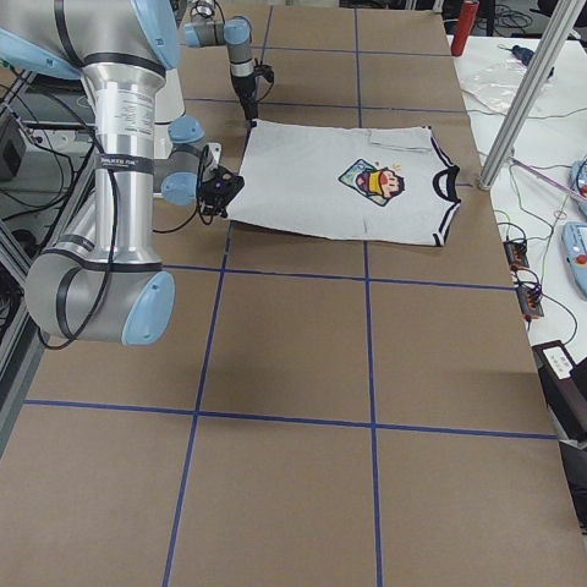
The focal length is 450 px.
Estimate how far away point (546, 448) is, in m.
0.98
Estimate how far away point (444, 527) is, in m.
0.89
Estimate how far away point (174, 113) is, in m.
1.26
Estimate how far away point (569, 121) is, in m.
1.83
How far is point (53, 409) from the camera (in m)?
1.03
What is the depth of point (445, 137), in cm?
159.8
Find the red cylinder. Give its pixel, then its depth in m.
(467, 18), 1.978 m
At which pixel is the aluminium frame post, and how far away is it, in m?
(561, 21), 1.016 m
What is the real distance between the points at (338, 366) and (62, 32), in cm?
83.8
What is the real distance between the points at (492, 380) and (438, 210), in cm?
55.0
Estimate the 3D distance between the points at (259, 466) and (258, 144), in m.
1.06
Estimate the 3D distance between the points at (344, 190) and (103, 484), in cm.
104.1
